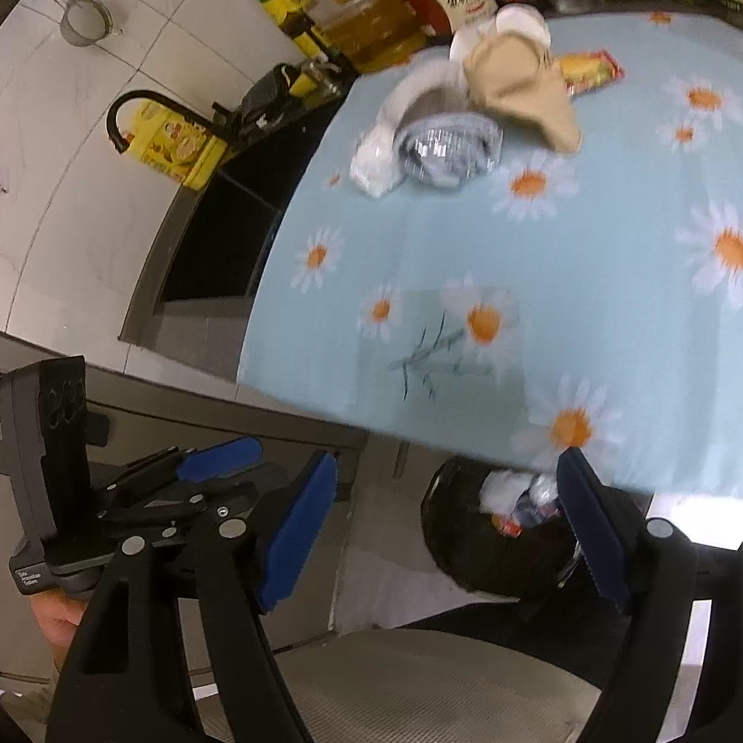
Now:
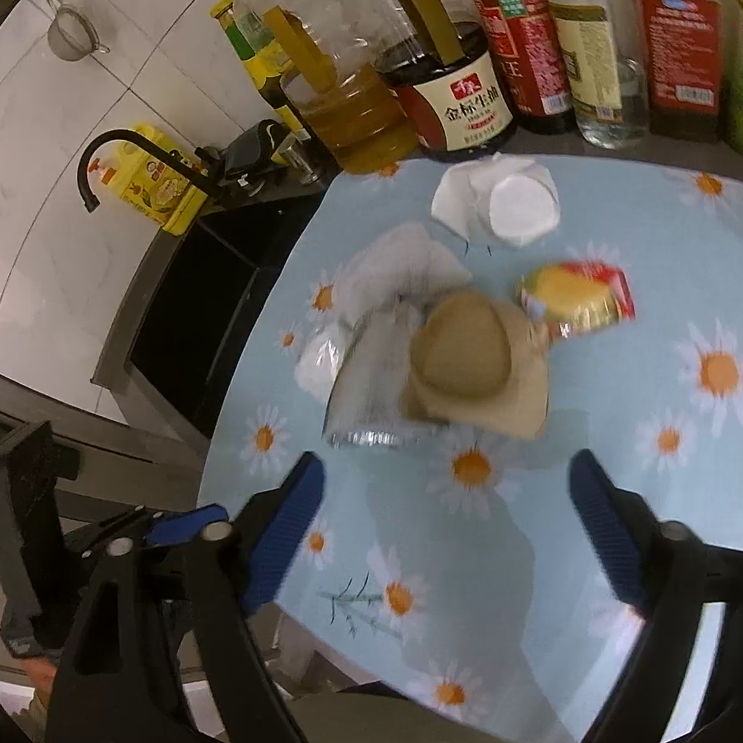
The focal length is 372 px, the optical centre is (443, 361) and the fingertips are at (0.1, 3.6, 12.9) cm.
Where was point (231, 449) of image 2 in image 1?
[280, 285]
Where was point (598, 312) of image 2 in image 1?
[597, 71]
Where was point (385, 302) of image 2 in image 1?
[428, 96]
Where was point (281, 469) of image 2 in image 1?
[337, 269]
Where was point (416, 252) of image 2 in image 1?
[447, 70]
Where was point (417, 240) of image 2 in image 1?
[445, 66]
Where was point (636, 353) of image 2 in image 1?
[636, 95]
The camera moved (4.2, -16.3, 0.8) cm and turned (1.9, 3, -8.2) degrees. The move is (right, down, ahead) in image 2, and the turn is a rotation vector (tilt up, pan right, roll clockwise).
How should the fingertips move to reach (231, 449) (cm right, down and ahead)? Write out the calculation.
Match in image 1: (280, 285)
Lens distortion: too large to triangulate
Depth ≈ 30.2 cm
Right of the camera ≈ -20.0 cm
Down from the camera ≈ 8.3 cm
Offset = (right, down, depth) - fingertips = (-20.0, 8.3, 30.2) - (0.1, 3.6, 12.9) = (-20.1, 4.7, 17.3) cm
Is that point where the fingertips would close? no
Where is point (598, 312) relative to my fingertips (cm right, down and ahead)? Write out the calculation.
Match in image 1: (597, 71)
Lens distortion: too large to triangulate
Depth ≈ 20.1 cm
Right of the camera ≈ 8.9 cm
Down from the camera ≈ -2.8 cm
Offset = (right, down, depth) - fingertips = (8.9, -2.8, 20.1) - (0.1, 3.6, 12.9) = (8.8, -6.4, 7.2) cm
Is that point where the fingertips would close? no
